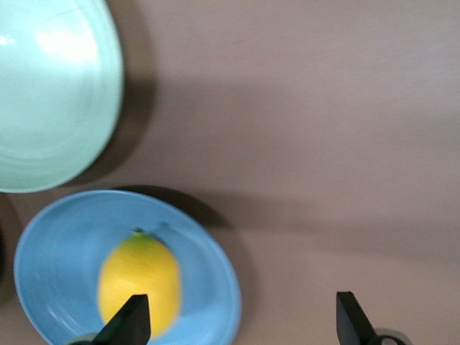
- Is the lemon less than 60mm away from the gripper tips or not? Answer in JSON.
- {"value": false}
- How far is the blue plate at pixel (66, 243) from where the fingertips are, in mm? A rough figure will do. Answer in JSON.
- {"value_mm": 204}
